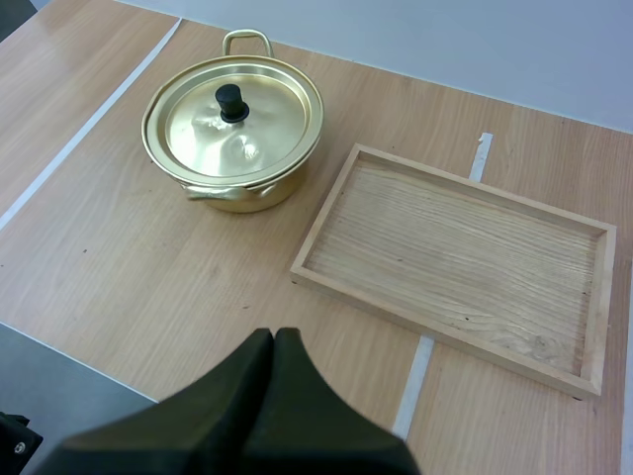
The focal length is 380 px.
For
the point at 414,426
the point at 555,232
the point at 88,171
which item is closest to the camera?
the point at 414,426

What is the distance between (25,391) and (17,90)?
1.292 ft

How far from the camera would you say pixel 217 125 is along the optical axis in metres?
0.353

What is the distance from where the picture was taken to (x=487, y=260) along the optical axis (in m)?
0.356

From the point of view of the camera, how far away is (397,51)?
46.4 cm

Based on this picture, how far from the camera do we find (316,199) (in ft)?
1.322

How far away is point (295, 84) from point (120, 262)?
0.247m

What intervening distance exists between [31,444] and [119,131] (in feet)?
1.090

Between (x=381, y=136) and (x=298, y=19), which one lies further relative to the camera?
(x=298, y=19)

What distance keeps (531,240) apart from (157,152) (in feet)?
1.176

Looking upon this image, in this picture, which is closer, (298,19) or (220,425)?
(220,425)

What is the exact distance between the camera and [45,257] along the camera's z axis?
38.0 centimetres

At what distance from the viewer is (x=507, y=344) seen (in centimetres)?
32.1

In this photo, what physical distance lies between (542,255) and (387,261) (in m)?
0.146

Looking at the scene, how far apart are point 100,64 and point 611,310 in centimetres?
65.9

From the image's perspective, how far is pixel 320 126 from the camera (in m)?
0.350

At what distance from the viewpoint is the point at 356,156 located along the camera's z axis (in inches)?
15.64

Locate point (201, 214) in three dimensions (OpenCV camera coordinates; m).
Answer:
(-0.125, -0.028, 0.399)

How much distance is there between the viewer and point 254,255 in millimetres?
376

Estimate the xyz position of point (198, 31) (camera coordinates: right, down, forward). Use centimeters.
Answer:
(-17.4, -29.8, 54.0)

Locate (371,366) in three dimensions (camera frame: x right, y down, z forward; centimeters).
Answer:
(4.3, 10.6, 32.4)

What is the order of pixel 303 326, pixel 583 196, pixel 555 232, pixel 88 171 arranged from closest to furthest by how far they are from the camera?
pixel 303 326 → pixel 555 232 → pixel 583 196 → pixel 88 171
